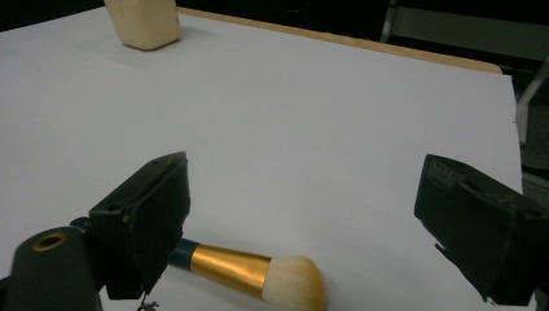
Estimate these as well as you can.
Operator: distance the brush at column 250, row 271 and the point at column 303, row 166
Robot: 10.9 cm
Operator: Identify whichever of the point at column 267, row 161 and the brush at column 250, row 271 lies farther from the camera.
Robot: The point at column 267, row 161
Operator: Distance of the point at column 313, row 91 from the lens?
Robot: 34.2 cm
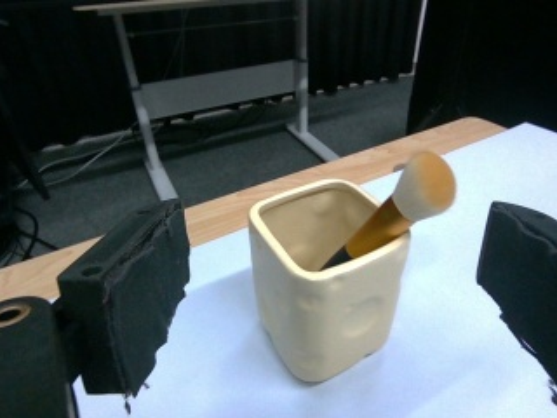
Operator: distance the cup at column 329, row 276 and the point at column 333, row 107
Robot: 223.1 cm
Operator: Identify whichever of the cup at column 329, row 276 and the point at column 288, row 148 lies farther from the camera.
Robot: The point at column 288, row 148
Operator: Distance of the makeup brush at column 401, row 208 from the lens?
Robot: 20.8 cm
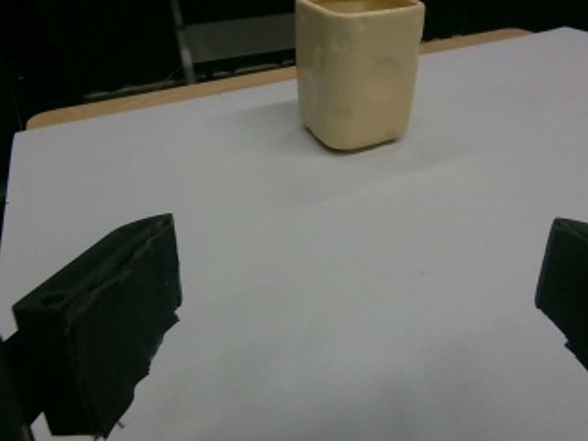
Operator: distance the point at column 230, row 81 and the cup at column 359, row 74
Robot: 28.4 cm
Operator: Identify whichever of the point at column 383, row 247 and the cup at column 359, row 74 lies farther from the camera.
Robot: The cup at column 359, row 74
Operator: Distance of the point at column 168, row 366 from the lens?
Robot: 19.6 cm
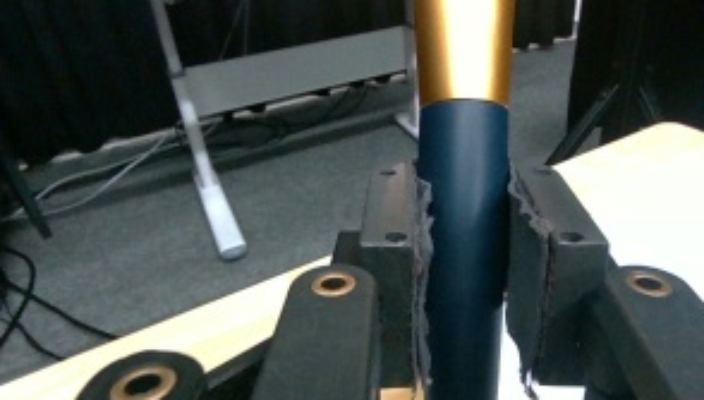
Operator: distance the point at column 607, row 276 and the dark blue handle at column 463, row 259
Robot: 2.7 cm
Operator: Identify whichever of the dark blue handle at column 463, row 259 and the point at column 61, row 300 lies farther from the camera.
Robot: The point at column 61, row 300
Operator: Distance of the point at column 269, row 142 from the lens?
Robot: 195.3 cm
